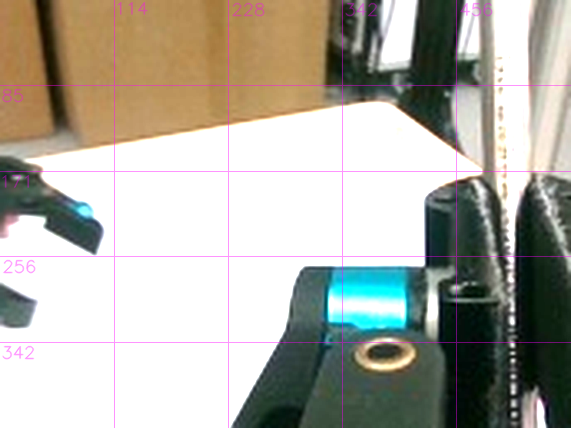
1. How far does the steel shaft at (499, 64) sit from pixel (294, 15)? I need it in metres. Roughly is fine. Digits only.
2.1
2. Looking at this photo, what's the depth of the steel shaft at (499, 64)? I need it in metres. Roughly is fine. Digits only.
0.1
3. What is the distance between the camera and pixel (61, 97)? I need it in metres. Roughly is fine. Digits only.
2.2
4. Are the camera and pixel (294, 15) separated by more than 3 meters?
No
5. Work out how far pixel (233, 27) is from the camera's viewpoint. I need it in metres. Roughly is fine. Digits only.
2.1
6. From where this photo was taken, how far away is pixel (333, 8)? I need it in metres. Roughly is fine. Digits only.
2.3
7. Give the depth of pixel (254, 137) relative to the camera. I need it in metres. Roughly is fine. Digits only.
0.8
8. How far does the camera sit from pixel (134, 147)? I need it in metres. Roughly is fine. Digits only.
0.8
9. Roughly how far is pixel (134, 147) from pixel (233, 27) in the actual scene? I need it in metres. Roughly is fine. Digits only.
1.4
